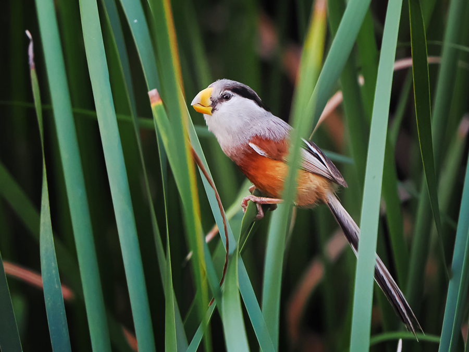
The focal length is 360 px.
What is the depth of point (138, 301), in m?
0.182
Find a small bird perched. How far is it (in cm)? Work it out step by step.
Pixel: (272, 167)
Opposite edges: (207, 87), (420, 329)
Size in the image = √((420 − 207)² + (329 − 87)²) = 322 px
True size ≈ 16.7 cm
Depth = focal length × true size ÷ size in the image = 360 × 16.7 ÷ 322 = 18.7 cm
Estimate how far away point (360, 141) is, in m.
0.215
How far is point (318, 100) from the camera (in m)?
0.177
